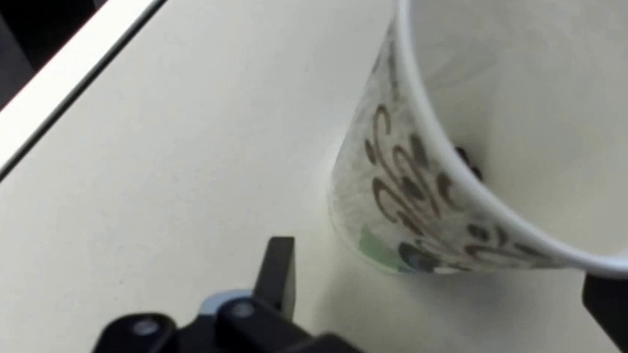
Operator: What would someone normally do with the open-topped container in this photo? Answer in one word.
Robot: Drinking
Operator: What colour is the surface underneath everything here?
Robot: Off-white
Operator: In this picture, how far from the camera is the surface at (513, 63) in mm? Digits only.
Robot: 170
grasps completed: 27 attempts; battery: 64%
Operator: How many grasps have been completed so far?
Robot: 27 attempts
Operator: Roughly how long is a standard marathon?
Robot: About 42.2 kilometres
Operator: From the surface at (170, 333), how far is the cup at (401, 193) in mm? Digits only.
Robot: 57
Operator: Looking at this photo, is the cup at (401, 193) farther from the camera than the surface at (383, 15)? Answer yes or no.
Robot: no
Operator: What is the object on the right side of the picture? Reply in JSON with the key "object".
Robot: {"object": "paper cup"}
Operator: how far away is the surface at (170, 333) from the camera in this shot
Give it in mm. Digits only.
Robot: 105
